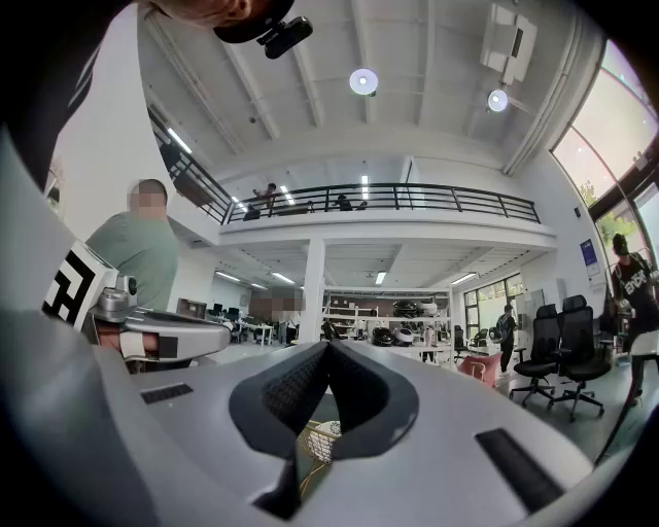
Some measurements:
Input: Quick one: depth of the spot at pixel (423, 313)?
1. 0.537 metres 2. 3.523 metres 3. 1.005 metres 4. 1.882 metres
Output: 4
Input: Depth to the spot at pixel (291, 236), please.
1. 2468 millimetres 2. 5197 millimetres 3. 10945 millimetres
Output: 1
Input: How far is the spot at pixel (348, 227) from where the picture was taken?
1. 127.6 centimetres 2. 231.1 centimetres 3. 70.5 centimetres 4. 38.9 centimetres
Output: 2
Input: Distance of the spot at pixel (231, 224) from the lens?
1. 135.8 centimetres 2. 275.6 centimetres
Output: 2
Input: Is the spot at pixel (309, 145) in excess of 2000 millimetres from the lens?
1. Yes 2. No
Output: 1
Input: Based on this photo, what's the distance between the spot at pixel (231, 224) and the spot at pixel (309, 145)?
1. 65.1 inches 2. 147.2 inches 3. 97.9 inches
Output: 3
